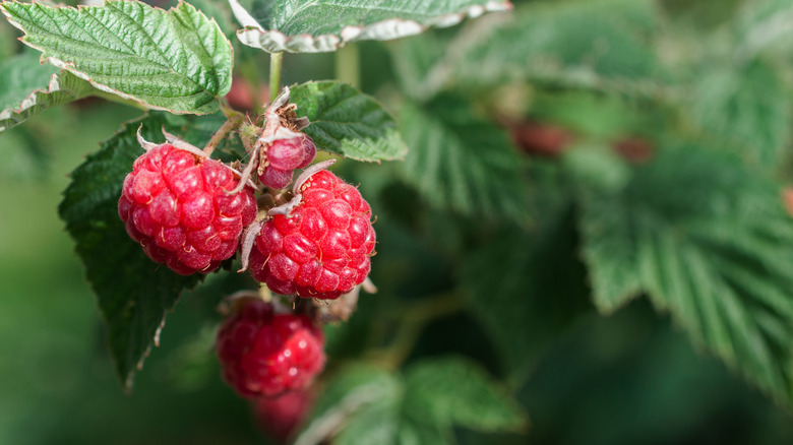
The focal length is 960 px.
open gripper how much for the raspberry @ [184, 209]? No need to be exact. Tell me briefly.
Answer: Maybe 18 mm.
distance camera the raspberry @ [184, 209]
No need to be exact. Tell me briefly.
Answer: The camera is 134 mm from the raspberry @ [184, 209].
